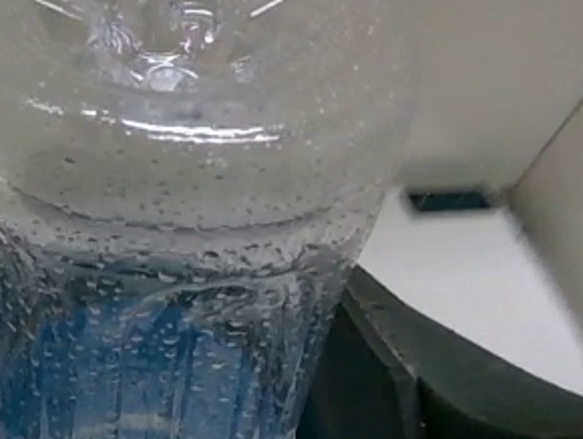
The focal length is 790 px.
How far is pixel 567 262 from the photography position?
80.8 centimetres

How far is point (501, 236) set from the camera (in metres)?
0.794

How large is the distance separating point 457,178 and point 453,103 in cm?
12.0

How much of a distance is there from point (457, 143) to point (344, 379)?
0.673 metres

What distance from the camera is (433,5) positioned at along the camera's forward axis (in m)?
0.598

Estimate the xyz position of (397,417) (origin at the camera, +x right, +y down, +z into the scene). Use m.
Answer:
(0.011, 0.020, 0.084)

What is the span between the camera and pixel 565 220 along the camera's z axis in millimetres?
807

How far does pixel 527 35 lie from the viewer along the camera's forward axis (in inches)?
26.17

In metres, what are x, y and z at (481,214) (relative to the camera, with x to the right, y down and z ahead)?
(0.182, -0.006, 0.802)

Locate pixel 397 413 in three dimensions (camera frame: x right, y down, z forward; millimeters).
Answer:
(11, 20, 84)

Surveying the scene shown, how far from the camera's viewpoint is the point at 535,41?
0.676 m

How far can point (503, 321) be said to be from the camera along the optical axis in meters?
0.728

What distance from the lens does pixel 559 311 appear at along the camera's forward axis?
762mm

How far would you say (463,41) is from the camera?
0.643 meters
